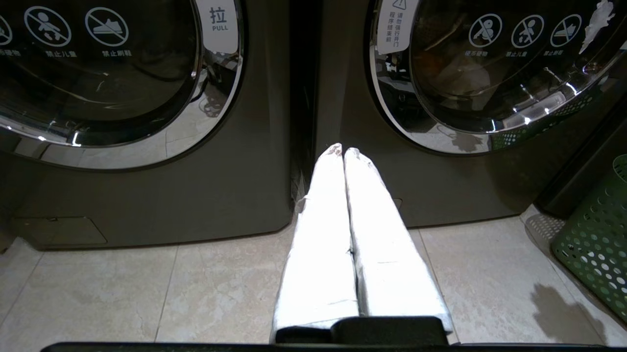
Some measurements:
> What's the range from the camera to the spot at (115, 27)?
18.8 inches.
> How much farther into the scene does the spot at (510, 113) lie than the spot at (393, 46)?
5.3 inches.
> Roughly how much farther back than the spot at (32, 43) is the spot at (124, 149)?
5.0 inches.
